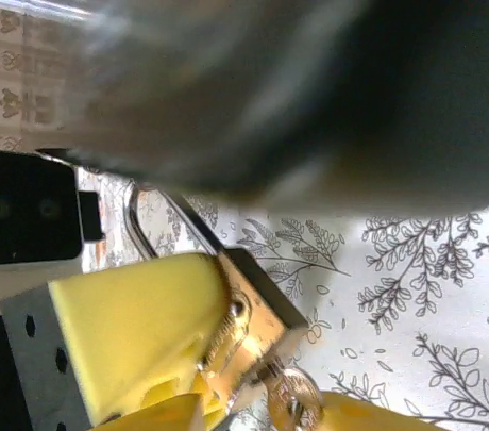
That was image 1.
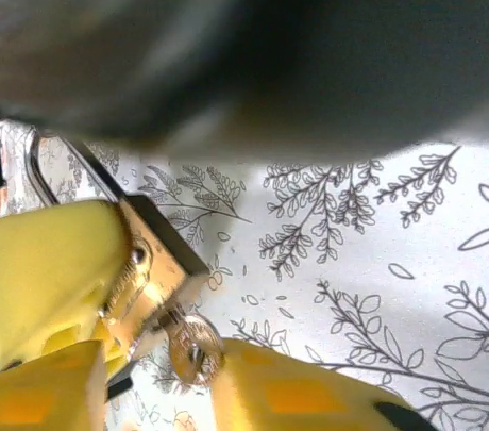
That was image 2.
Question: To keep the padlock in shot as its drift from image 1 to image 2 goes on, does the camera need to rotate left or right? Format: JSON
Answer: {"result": "left"}

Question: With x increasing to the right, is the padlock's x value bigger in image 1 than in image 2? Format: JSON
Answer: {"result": "yes"}

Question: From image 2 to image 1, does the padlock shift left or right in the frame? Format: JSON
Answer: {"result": "right"}

